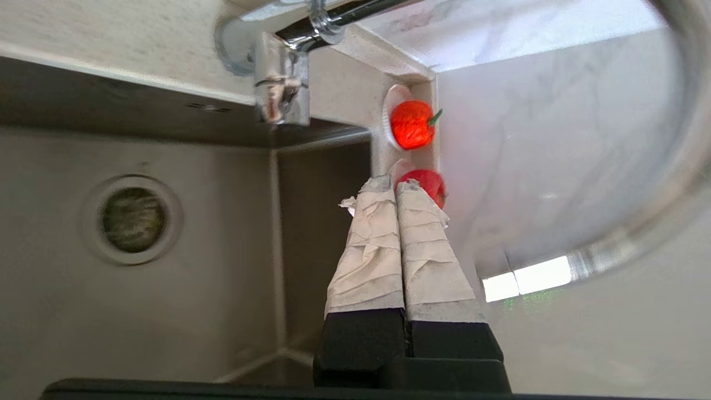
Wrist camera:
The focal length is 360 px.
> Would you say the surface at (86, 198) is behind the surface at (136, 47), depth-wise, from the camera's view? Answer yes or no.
yes
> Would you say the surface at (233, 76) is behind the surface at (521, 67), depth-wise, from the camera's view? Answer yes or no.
no
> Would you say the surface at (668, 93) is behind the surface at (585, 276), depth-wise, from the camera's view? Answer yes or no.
no
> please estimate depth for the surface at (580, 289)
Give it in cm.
I'd say 51.0cm.
